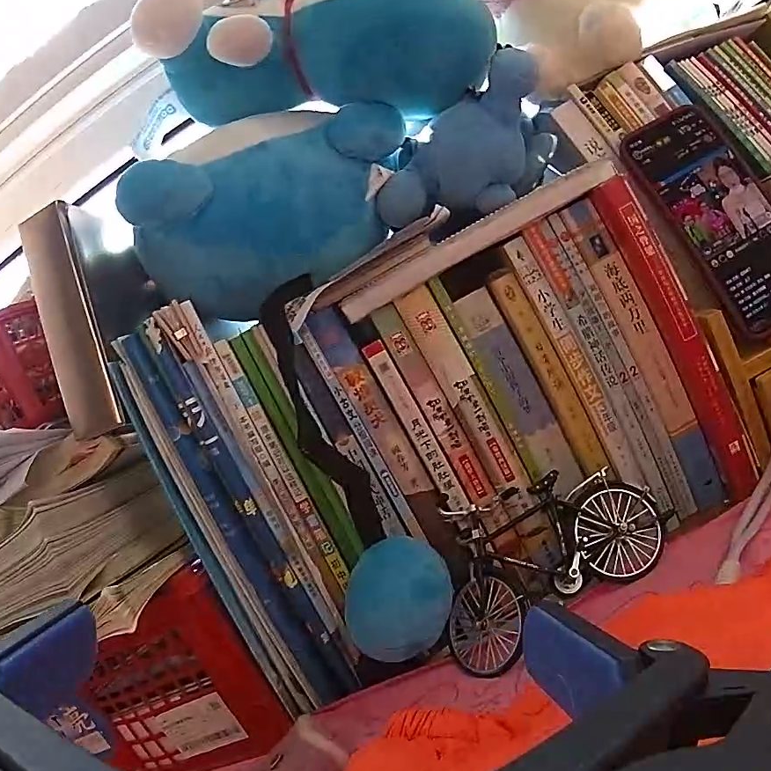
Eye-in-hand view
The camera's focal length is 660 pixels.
**Question:** If x increases rightward in the image, is the image x of the model bicycle @ (561, 557) minus the image x of the blue ball @ (399, 597) negative or positive?
A) negative
B) positive
**Answer:** B)

**Question:** If the model bicycle @ (561, 557) were mistakenly moved to exactly where the blue ball @ (399, 597) is, would it shift to the left or right?
A) left
B) right
**Answer:** A)

